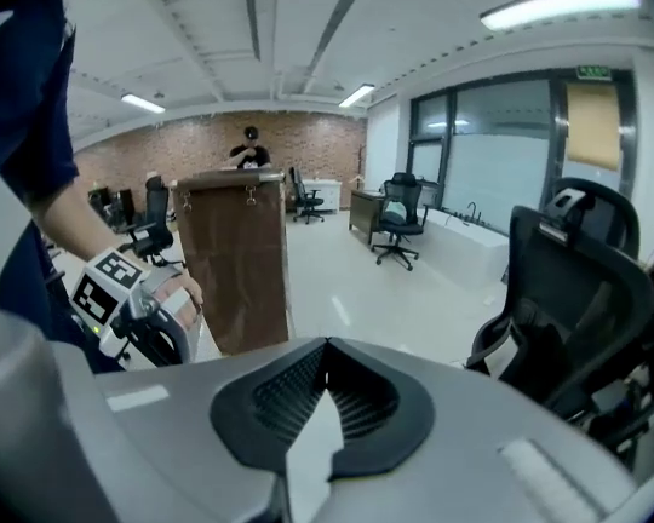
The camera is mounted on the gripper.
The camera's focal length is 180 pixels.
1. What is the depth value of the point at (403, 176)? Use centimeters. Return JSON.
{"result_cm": 221.1}
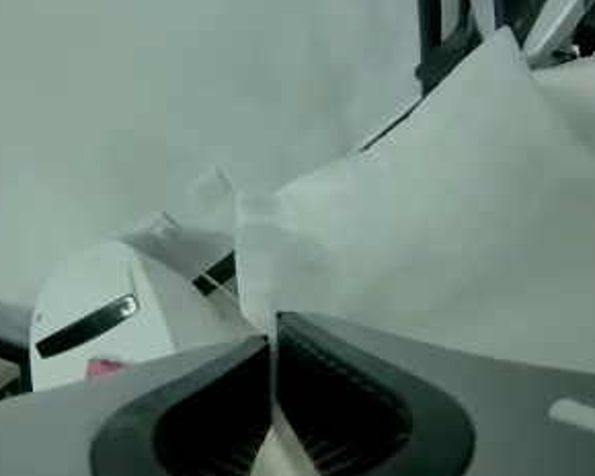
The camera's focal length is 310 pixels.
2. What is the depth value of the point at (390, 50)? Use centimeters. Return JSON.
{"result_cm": 87.5}
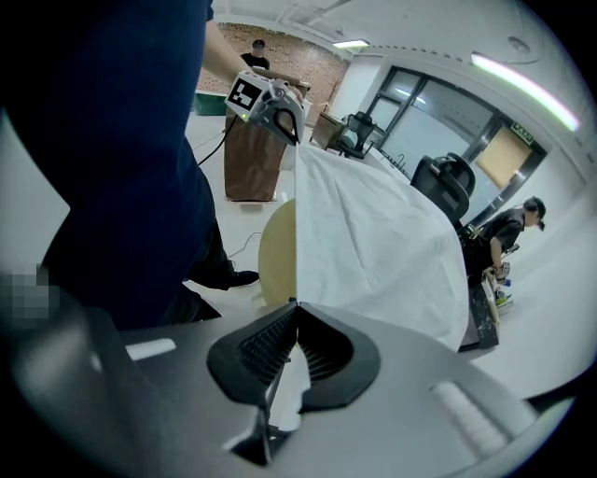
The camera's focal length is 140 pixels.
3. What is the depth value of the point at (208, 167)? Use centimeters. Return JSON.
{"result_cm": 148.5}
